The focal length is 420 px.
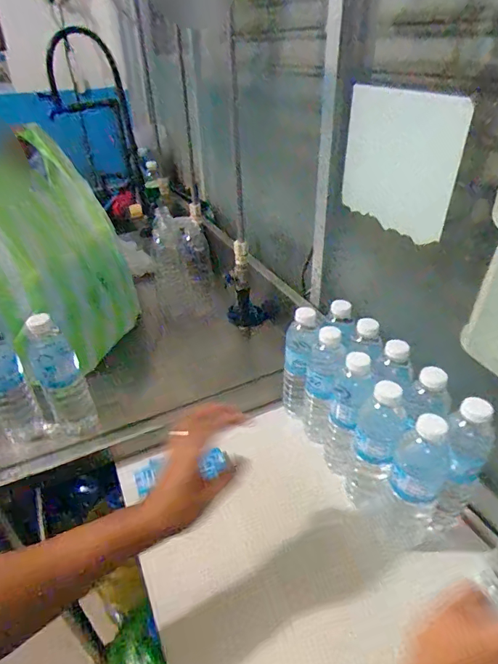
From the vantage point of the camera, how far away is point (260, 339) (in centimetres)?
93.8

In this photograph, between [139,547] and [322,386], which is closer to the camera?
[139,547]

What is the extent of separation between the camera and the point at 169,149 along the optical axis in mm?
1153

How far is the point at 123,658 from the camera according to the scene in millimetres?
834

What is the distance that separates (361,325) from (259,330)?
339 mm

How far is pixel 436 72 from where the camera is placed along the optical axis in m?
0.700

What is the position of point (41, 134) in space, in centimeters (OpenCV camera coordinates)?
(-43.6, -41.3, 87.1)

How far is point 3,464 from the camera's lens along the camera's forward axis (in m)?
0.629

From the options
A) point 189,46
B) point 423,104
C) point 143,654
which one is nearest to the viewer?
point 423,104

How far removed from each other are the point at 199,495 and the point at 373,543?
0.891ft

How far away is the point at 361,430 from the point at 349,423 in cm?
1.9

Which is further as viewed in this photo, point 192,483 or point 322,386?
point 322,386

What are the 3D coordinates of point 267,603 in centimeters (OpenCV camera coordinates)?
(2.2, 32.3, 49.6)

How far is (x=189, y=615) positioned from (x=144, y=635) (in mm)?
486

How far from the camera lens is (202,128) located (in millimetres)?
945

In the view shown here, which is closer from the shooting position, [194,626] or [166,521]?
[166,521]

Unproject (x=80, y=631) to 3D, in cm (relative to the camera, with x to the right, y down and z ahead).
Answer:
(-34.9, 61.8, 85.8)

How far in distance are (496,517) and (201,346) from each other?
2.094ft

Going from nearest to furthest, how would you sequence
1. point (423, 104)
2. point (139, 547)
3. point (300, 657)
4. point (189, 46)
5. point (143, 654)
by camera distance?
1. point (139, 547)
2. point (300, 657)
3. point (423, 104)
4. point (189, 46)
5. point (143, 654)

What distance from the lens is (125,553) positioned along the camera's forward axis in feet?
1.350

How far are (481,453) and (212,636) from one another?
37.2 centimetres

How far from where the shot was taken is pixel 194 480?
1.455 feet

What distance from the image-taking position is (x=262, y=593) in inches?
19.77
